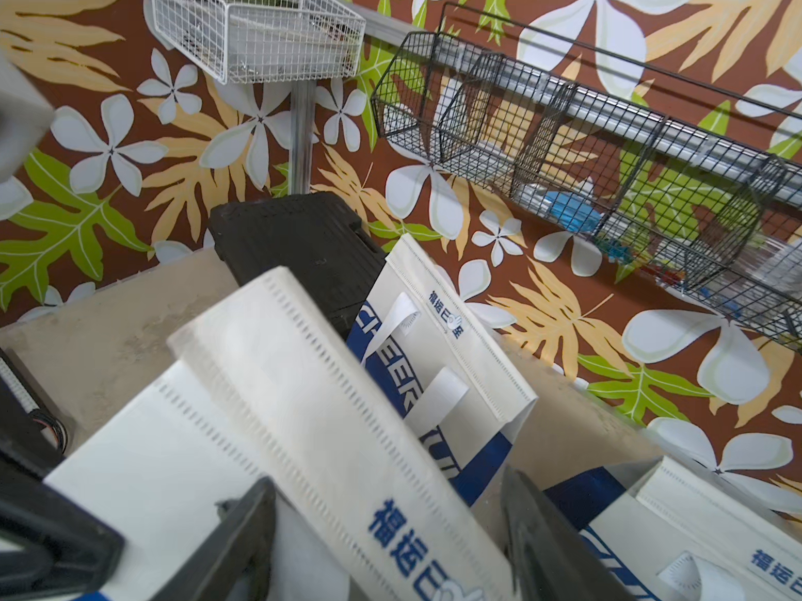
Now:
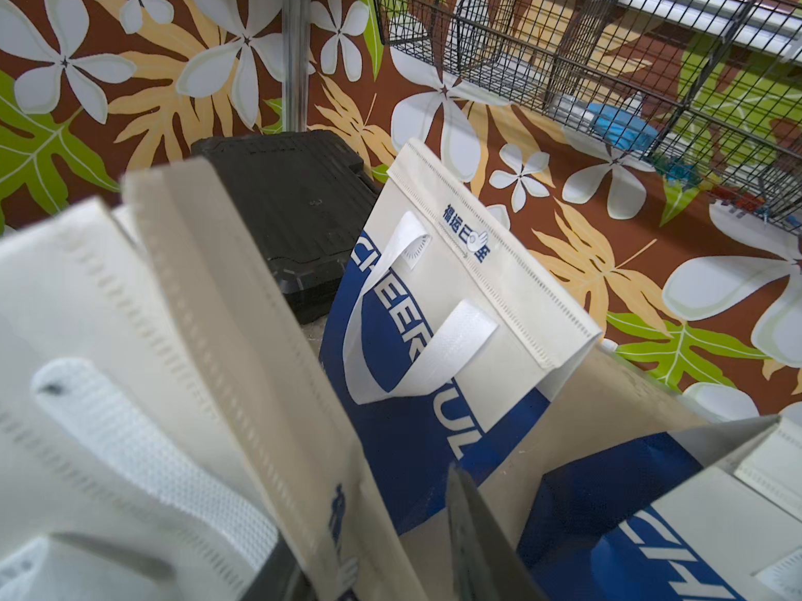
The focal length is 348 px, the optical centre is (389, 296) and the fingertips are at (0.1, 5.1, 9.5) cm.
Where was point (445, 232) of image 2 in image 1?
[431, 312]
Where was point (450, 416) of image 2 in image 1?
[436, 456]
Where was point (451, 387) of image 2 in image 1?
[436, 433]
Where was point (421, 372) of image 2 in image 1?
[414, 419]
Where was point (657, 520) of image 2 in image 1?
[594, 537]
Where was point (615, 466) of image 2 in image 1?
[574, 492]
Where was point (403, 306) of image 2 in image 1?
[399, 365]
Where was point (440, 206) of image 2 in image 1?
[427, 291]
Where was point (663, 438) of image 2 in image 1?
[601, 471]
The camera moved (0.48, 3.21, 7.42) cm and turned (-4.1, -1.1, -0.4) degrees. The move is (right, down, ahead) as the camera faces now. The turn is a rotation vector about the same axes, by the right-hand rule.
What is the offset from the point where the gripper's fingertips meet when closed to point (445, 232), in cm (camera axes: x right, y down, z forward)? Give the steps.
Match in image 1: (431, 312)
Lens distortion: small, but non-square pixels can throw off triangulation
Estimated depth ≈ 24.2 cm
Right of the camera ≈ 3.9 cm
Down from the camera ≈ -4.1 cm
From the fingertips = (right, down, depth) - fingertips = (3.9, -4.1, 24.2) - (0.1, 5.1, 9.5) = (3.8, -9.2, 14.7) cm
Is that point where the fingertips would close? no
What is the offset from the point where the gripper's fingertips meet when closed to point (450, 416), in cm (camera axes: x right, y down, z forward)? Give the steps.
Match in image 1: (436, 456)
Lens distortion: small, but non-square pixels can throw off triangulation
Estimated depth ≈ 22.6 cm
Right of the camera ≈ 4.0 cm
Down from the camera ≈ 7.3 cm
From the fingertips = (right, down, depth) - fingertips = (4.0, 7.3, 22.6) - (0.1, 5.1, 9.5) = (3.9, 2.2, 13.1) cm
Is that point where the fingertips would close? no
